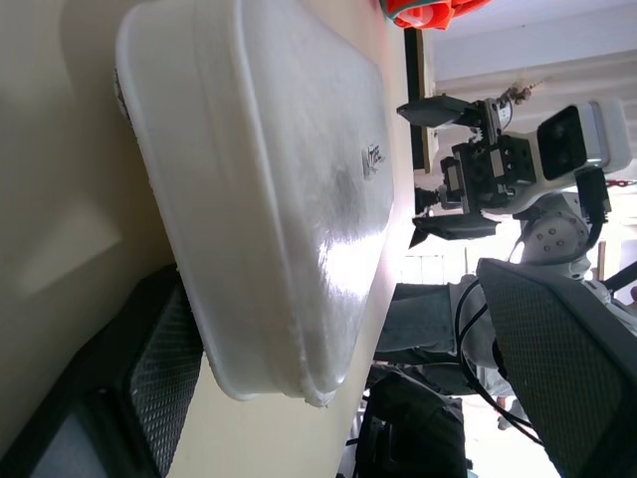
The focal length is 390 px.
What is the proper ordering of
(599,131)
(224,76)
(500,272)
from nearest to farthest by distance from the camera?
(224,76), (500,272), (599,131)

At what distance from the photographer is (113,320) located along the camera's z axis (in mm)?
71

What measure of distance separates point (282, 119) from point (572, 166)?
0.743 ft

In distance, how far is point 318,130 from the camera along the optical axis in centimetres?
8.3

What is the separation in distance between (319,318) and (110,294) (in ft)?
0.134

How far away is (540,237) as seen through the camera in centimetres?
33.3

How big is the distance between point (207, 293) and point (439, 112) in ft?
0.782

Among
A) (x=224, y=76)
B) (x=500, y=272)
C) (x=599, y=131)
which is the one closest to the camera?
(x=224, y=76)

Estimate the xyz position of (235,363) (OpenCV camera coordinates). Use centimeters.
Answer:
(-1.6, 2.4, 7.7)

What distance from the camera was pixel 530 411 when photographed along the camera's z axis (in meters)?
0.077

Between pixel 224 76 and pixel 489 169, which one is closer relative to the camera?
pixel 224 76

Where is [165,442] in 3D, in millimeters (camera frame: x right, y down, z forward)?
(-26, 35, 66)

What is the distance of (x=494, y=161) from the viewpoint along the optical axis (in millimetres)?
268

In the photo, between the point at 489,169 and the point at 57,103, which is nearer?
the point at 57,103

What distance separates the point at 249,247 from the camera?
66 millimetres

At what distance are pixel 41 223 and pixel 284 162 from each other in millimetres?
42

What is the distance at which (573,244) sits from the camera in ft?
1.028

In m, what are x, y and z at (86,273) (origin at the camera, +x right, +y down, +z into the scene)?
(-0.042, 0.006, 0.071)

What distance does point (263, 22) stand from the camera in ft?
0.204

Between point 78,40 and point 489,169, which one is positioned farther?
point 489,169

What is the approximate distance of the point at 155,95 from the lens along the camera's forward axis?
0.202 ft

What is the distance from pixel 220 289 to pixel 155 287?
0.014 m
